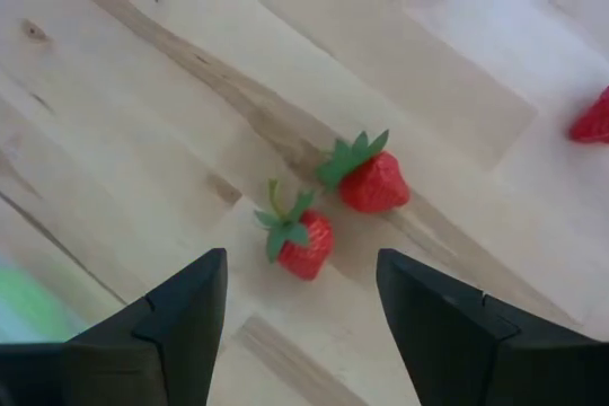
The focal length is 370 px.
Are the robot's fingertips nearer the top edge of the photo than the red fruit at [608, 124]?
No.
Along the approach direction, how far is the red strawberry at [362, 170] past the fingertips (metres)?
0.069 metres along the approach axis.
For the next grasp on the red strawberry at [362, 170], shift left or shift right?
Easy: right.
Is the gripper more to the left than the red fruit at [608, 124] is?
yes
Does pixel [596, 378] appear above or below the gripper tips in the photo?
Pixel [596, 378] appears below the gripper tips in the photo.
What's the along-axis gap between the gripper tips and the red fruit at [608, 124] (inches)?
Something like 3.1 inches.
